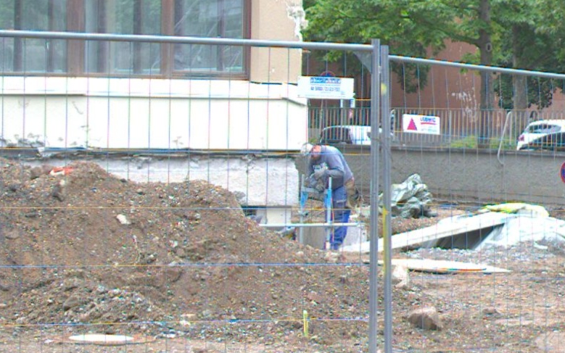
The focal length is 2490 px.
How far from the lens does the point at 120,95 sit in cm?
3246

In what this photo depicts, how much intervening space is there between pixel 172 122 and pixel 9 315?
13618mm

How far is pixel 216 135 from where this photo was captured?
109 feet

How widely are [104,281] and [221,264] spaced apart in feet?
5.59

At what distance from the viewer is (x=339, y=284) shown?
2138 cm

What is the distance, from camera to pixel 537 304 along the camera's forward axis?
22.7 meters

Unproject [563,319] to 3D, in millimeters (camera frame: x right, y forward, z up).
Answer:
(2391, 21015, -1206)

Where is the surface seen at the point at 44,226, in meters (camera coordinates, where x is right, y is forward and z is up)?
(-1.95, 20.64, -0.41)

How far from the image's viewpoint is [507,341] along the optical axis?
18779 millimetres

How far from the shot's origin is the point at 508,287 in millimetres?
24575

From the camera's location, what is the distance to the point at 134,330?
18.4 meters

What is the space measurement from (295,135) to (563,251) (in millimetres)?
4956

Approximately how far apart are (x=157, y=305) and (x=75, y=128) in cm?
1374

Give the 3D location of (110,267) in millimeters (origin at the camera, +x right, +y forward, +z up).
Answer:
(-1411, 20565, -745)

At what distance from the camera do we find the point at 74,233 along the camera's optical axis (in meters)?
20.7

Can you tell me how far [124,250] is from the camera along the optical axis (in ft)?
68.4
